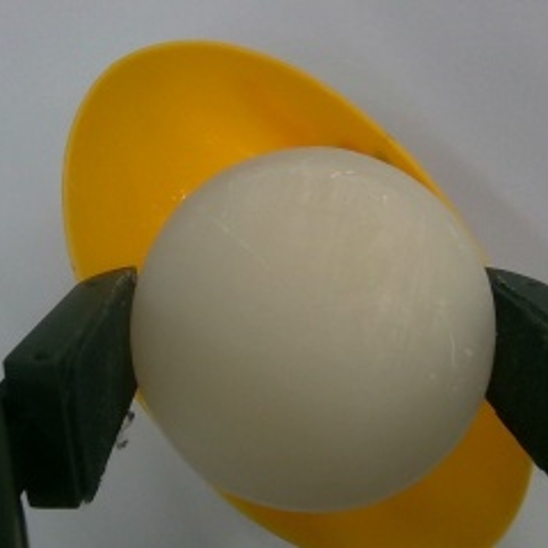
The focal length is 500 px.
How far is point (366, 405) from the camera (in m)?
0.078
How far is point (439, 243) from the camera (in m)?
0.082
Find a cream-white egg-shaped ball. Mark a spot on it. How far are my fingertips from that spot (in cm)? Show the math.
Where the fingertips would meet: at (305, 302), depth ≈ 11.2 cm
Cream-white egg-shaped ball: at (316, 320), depth ≈ 7.9 cm
Forward = object depth − fingertip depth = 7.9 − 11.2 = -3.3 cm
Right of the fingertips ≈ -0.1 cm
Down from the fingertips ≈ 0.1 cm
Distance = √(forward² + right² + down²) = √((-3.3)² + (-0.1)² + 0.1²) = 3.3 cm
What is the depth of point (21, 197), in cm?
17.5
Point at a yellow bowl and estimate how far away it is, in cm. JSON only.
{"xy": [195, 106], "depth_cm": 12.5}
